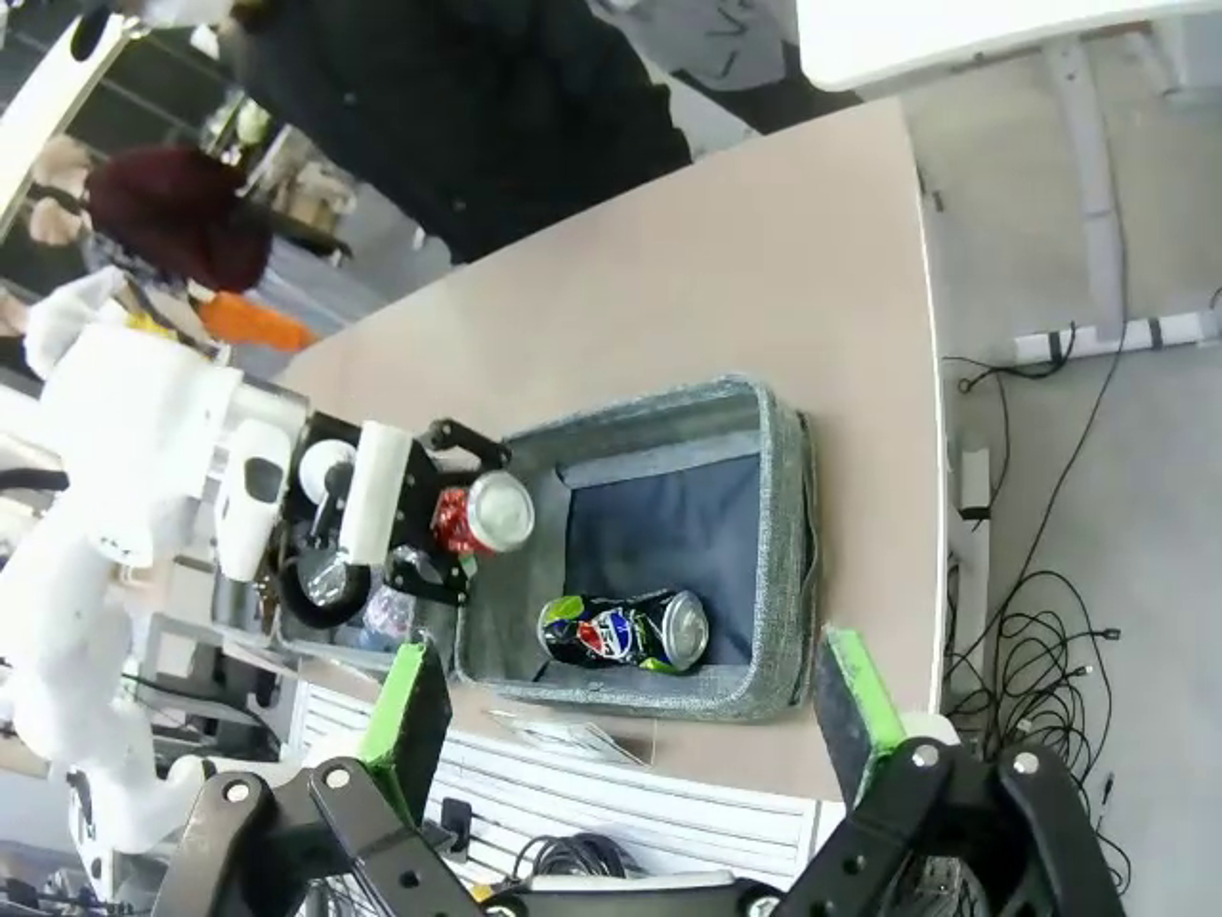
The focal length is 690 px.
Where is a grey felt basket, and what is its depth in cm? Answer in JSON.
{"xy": [728, 419], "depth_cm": 51.7}
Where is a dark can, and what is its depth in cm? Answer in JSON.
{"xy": [655, 631], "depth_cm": 48.8}
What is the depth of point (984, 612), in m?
1.052
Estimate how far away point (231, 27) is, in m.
0.634
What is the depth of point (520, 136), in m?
0.824
